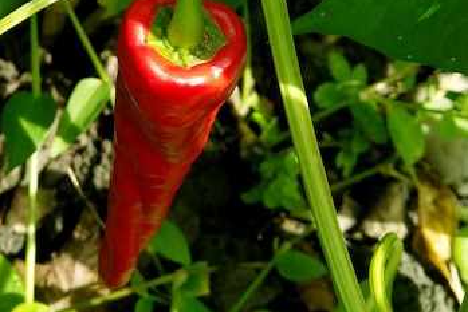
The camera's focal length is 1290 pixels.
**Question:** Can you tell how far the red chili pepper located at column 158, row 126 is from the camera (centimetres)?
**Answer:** 37.0cm

